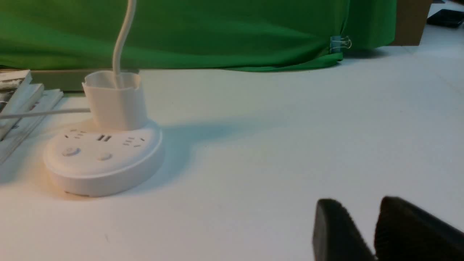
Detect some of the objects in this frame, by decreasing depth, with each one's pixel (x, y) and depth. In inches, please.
black electronic device: [452, 19]; 37.0 in
brown cardboard box: [412, 15]; 29.0 in
green cloth: [245, 35]; 25.2 in
white power plug: [116, 151]; 14.5 in
white round power strip: [85, 159]; 14.1 in

